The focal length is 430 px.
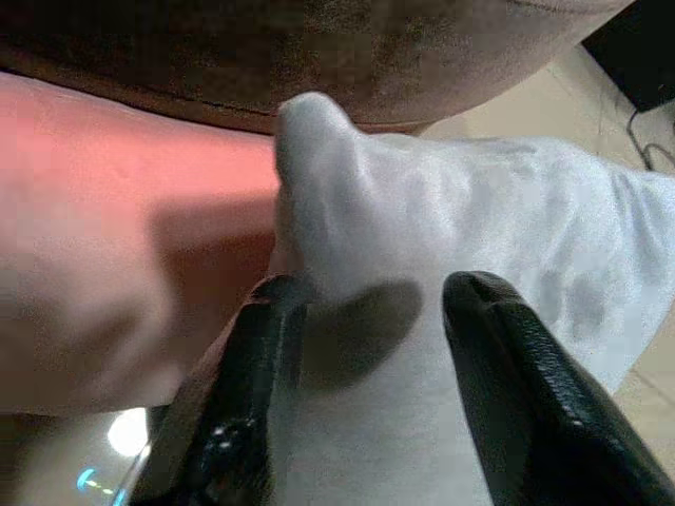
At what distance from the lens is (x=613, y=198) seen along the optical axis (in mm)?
187

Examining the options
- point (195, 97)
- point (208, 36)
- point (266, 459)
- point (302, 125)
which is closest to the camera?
point (266, 459)

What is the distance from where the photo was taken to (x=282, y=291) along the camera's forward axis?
9.7cm

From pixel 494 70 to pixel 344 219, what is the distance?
8.14 inches

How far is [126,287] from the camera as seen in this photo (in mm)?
215

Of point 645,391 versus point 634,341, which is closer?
point 634,341

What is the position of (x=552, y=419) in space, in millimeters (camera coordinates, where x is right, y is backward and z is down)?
(30, -60, 23)

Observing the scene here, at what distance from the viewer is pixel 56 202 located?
18.8 cm

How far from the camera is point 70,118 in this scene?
7.97 inches

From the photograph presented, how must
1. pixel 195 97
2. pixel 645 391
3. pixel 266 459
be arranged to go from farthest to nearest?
pixel 645 391
pixel 195 97
pixel 266 459

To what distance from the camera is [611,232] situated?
17.3cm

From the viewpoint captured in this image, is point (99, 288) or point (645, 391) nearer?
point (99, 288)

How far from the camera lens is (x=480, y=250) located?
0.13 meters

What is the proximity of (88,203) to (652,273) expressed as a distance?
0.26 meters

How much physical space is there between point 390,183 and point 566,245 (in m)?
0.08

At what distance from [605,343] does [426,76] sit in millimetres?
162

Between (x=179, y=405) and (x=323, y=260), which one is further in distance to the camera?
(x=323, y=260)

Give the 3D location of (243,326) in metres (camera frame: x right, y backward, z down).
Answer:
(-0.017, -0.075, 0.013)

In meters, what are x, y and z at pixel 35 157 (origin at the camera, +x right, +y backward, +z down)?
(-0.128, -0.183, -0.040)

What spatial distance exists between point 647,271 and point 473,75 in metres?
0.14

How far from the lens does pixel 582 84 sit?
35.82 inches

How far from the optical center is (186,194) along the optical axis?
0.23 meters

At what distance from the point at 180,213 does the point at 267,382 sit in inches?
7.08
